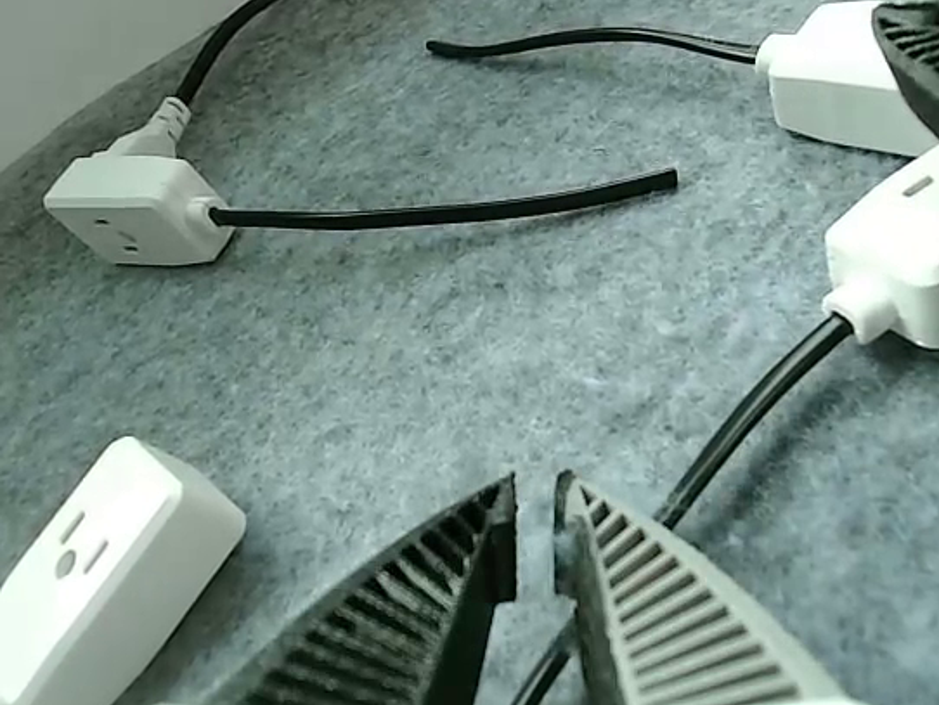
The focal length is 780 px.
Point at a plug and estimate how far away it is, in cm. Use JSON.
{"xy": [113, 572], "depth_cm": 14.0}
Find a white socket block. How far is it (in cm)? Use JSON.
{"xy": [834, 87], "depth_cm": 16.9}
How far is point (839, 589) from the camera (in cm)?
12.3
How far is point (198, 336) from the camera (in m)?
0.213
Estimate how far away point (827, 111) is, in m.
0.174
